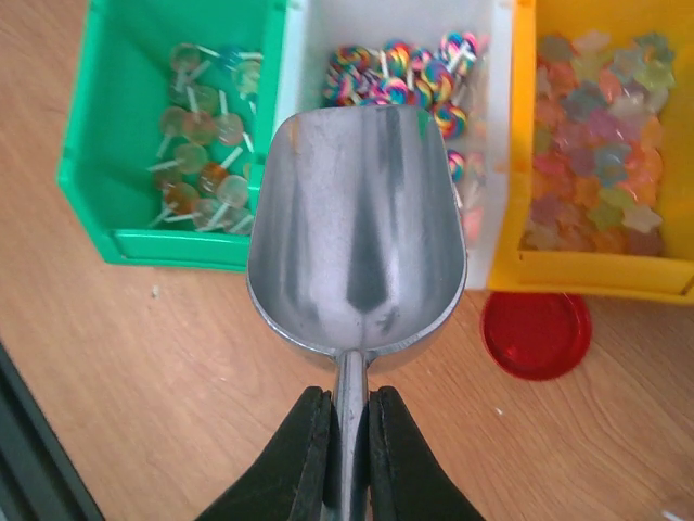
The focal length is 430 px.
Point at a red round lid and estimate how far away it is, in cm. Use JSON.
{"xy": [537, 334], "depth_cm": 26.6}
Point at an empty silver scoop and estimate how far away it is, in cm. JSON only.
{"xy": [358, 234], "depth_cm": 11.0}
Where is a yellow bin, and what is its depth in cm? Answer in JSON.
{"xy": [521, 217], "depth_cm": 20.9}
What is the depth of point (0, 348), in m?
0.31
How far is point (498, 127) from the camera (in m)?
0.21
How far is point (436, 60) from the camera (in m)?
0.28
